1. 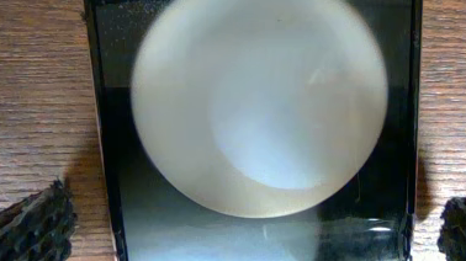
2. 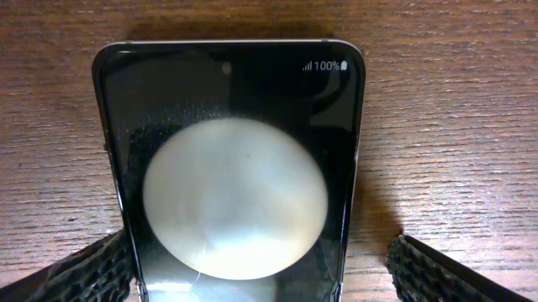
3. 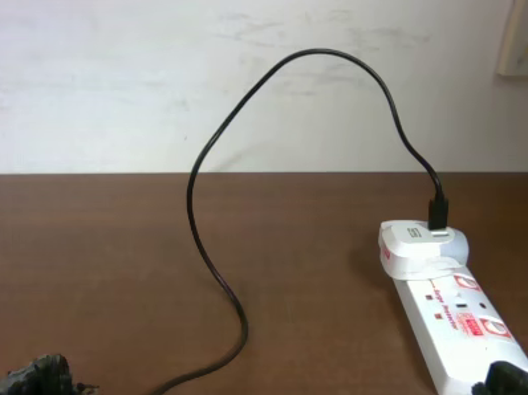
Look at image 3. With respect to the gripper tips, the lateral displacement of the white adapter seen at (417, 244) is 11 centimeters to the right.
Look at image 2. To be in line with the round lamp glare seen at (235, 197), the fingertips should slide 1 centimeter to the left.
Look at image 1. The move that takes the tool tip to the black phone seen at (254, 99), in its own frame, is 0 centimeters to the left, 3 centimeters up and 1 centimeter forward.
